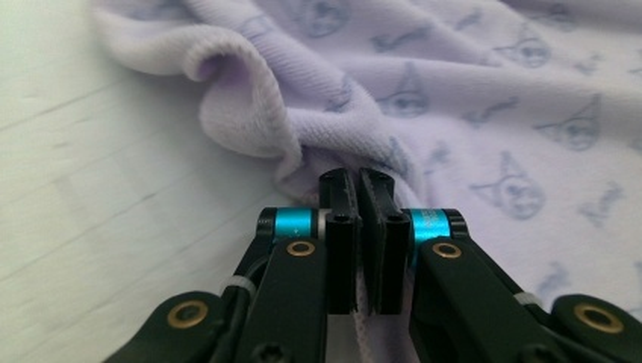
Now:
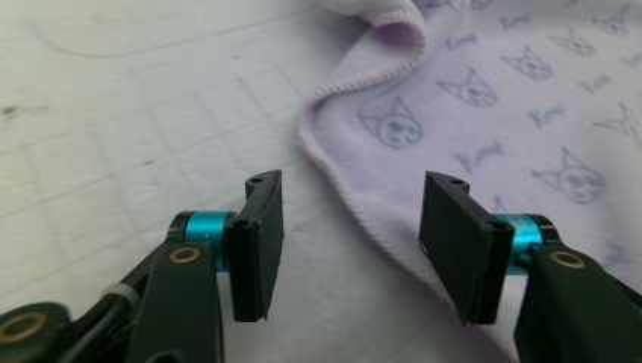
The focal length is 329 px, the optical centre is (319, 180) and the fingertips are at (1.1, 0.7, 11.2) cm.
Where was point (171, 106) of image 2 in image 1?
out of view
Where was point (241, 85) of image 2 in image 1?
[63, 188]
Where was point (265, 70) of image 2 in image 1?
[103, 157]
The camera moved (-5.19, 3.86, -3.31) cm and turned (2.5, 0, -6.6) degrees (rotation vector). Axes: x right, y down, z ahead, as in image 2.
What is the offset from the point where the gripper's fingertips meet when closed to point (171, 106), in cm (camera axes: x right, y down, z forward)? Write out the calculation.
In image 1: out of view, so can't triangulate
Depth by eye ~ 12.9 cm
Right of the camera = (x - centre x) * depth / focal length = (171 - 319) * 12.9 / 329 = -5.8 cm
Down from the camera = (y - centre y) * depth / focal length = (106 - 180) * 12.9 / 329 = -2.9 cm
Offset = (right, down, depth) - fingertips = (-5.8, -2.9, 12.9) - (1.1, 0.7, 11.2) = (-6.9, -3.6, 1.7) cm
Between the fingers? no
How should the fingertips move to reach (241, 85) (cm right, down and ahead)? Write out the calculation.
In image 1: (63, 188)
Lens distortion: small
With the camera's turn undone = (63, 188) rotated by (-2.5, 0, 6.6) degrees = (63, 173)
Shift in x = 63 - 241 = -178 px
Pixels from centre = 63 - 319 = -256 px
Depth = (focal length * move right - pixels from centre * move ahead) / shift = (329 * (-5.19) - (-256) * (-3.31)) / (-178) = (-1707.51 - 847.36) / (-178) = -2554.87 / (-178) = 14.4 cm
Right of the camera = (x - centre x) * depth / focal length = (241 - 319) * 14.4 / 329 = -3.4 cm
Down from the camera = (y - centre y) * depth / focal length = (85 - 180) * 14.4 / 329 = -4.2 cm
Offset = (right, down, depth) - fingertips = (-3.4, -4.2, 14.4) - (1.1, 0.7, 11.2) = (-4.5, -4.9, 3.2) cm
Between the fingers? no
